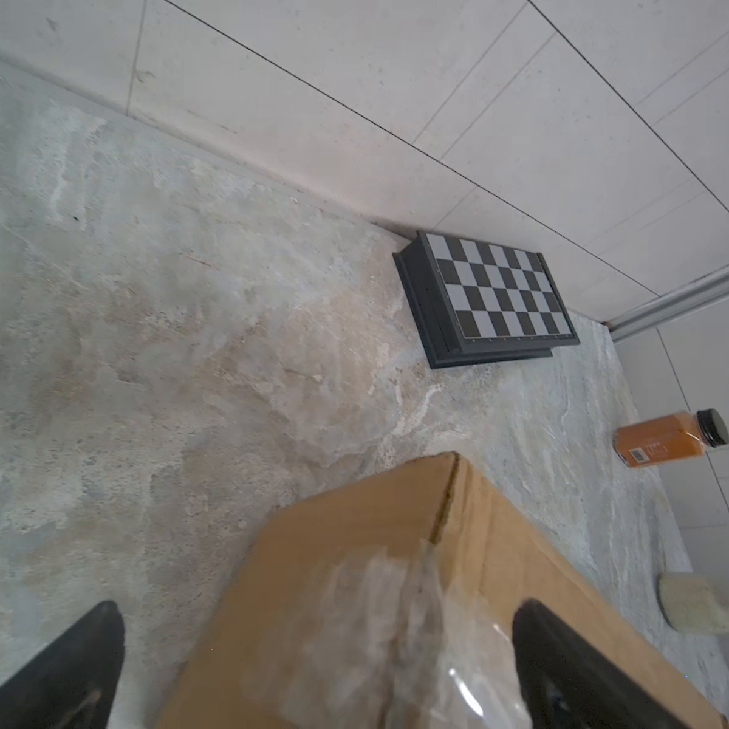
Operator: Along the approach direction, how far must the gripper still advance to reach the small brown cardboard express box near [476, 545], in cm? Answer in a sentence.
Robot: Looking down the gripper's axis, the fingertips are behind the small brown cardboard express box near [476, 545] by 4.5 cm.
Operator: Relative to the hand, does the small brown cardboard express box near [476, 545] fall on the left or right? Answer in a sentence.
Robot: The lateral correction needed for the small brown cardboard express box near [476, 545] is to the right.
